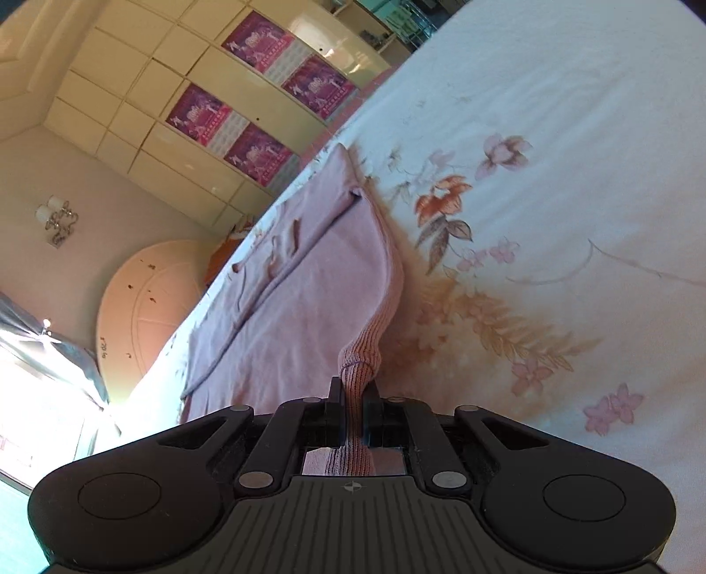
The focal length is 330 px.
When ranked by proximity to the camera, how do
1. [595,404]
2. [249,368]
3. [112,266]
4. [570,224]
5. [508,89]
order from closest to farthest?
[595,404], [570,224], [508,89], [249,368], [112,266]

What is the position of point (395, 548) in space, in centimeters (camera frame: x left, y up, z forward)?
(-0.6, -3.8, 4.2)

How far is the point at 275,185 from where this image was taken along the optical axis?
8.344ft

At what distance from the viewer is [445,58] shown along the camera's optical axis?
422 millimetres

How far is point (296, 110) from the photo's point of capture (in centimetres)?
219.6

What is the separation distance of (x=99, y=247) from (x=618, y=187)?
228.9 cm

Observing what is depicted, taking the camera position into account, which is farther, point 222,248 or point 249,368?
point 222,248

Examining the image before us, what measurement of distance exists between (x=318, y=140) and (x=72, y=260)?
5.504ft

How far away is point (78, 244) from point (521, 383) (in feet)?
7.269

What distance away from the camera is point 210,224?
261.6cm

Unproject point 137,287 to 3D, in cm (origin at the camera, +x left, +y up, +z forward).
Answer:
(124.1, 10.6, 158.8)

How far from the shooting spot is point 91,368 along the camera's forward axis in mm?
1064

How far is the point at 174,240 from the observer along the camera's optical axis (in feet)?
6.917

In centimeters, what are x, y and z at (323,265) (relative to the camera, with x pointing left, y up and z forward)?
(3.6, 4.6, 37.2)

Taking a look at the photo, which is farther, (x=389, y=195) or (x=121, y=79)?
(x=121, y=79)

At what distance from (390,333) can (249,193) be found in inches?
104.02

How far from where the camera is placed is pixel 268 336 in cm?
39.5

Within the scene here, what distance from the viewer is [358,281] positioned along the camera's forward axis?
0.305 metres

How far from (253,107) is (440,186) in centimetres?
246.0

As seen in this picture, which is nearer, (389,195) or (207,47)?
(389,195)

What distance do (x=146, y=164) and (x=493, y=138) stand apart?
2811 millimetres

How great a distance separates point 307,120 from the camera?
226.4 centimetres

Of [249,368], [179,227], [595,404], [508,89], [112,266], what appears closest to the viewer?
[595,404]
